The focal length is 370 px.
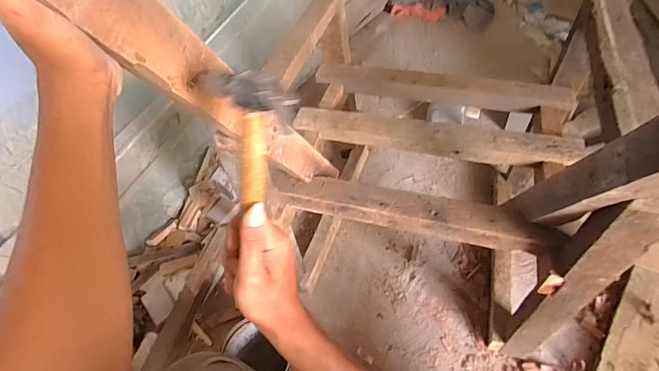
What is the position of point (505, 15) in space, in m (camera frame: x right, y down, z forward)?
(0.784, -0.760, 1.658)

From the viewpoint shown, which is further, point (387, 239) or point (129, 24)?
point (387, 239)

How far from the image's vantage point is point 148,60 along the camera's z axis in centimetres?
32.0

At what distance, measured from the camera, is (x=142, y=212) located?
106.1 cm

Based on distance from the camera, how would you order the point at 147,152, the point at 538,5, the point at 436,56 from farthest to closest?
1. the point at 538,5
2. the point at 436,56
3. the point at 147,152

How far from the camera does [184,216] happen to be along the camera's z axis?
108.5 cm

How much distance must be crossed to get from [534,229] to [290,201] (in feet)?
1.370

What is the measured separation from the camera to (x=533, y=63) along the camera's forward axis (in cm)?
136.5

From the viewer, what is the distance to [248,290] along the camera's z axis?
0.333 metres

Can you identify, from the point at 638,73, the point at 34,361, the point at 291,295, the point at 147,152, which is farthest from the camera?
the point at 147,152

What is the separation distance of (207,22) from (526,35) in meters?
1.278

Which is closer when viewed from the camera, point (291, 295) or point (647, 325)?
point (291, 295)

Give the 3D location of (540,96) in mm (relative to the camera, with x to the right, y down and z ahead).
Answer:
(448, -189, 789)

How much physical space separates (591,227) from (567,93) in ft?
1.336

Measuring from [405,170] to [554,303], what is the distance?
626 mm

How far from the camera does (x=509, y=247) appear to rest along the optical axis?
1.962 feet

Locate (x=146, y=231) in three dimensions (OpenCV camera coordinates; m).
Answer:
(-0.520, 0.131, 1.053)

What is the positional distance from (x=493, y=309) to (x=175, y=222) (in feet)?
2.878

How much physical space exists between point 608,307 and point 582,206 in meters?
0.576

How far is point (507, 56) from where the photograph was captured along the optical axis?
1443mm

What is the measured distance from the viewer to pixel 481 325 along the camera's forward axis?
2.811 feet

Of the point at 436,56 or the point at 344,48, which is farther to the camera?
the point at 436,56

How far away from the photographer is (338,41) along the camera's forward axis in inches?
34.85
